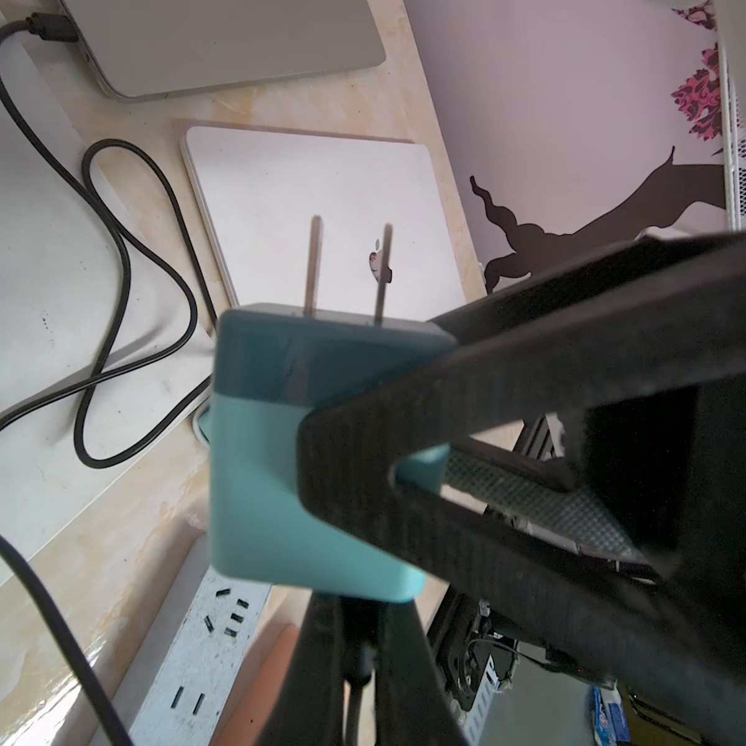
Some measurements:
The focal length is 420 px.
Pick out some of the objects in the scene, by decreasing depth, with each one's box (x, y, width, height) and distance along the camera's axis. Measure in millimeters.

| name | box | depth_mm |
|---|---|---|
| orange object | [212, 625, 87, 121] | 249 |
| silver laptop | [61, 0, 324, 99] | 223 |
| white power strip | [113, 535, 159, 211] | 189 |

